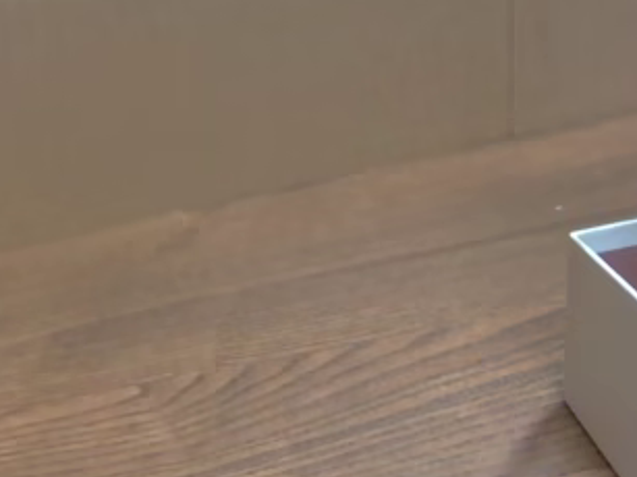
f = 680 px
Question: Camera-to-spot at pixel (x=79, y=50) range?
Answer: Maybe 53.1 cm.

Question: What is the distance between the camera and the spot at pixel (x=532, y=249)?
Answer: I'd say 46.2 cm.

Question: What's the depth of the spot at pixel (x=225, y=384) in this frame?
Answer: Roughly 38.0 cm.

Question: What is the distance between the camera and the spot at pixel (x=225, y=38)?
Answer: About 54.7 cm.

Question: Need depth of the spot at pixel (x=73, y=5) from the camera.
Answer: 51.6 cm or so.

